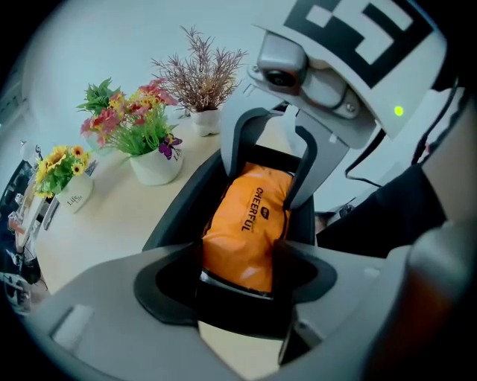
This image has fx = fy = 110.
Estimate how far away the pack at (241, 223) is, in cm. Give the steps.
Actual span ≈ 7.8 cm
Opposite edges: (212, 216), (286, 236)
Apparent span = sqrt((286 - 212)^2 + (236 - 216)^2) = 77 px
Depth = focal length * actual span / apparent span = 110 * 7.8 / 77 = 11.1 cm
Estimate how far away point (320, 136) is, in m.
0.071
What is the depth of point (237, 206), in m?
0.114
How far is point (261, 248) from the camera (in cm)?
9.5
